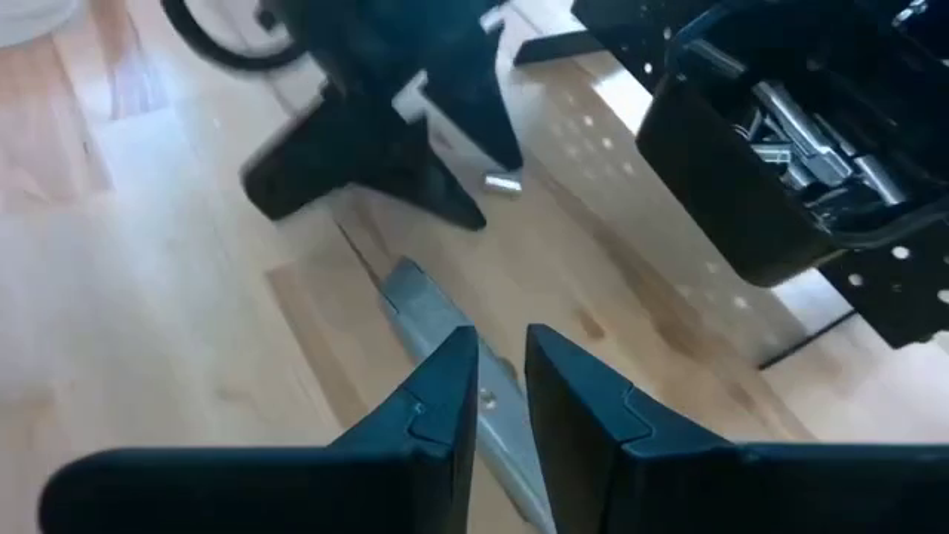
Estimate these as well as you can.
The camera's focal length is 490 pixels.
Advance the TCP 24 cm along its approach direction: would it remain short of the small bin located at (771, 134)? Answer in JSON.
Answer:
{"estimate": false}
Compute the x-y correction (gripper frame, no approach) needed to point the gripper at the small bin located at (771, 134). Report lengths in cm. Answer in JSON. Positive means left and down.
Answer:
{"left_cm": -11.9, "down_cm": -3.5}
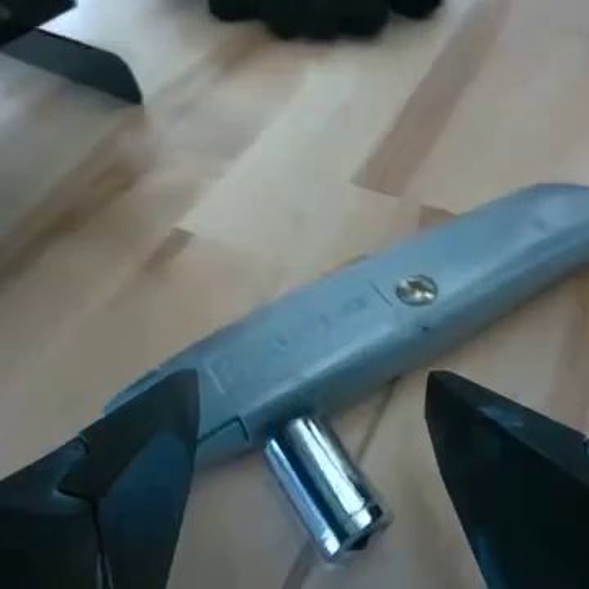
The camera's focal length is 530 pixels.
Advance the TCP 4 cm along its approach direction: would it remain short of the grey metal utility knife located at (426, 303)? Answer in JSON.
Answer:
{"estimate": false}
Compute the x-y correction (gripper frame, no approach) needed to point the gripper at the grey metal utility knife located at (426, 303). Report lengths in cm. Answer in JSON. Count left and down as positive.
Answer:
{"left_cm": -2.8, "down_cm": -1.1}
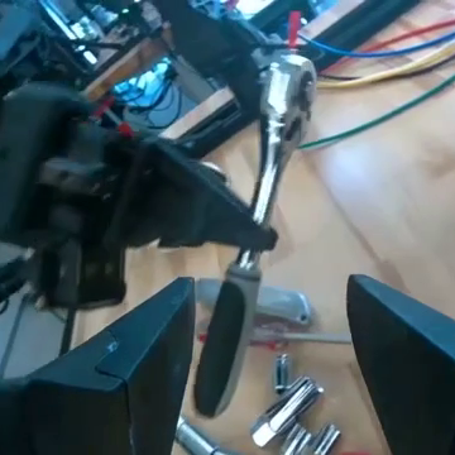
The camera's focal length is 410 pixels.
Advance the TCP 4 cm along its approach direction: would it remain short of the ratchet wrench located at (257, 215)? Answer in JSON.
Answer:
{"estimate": true}
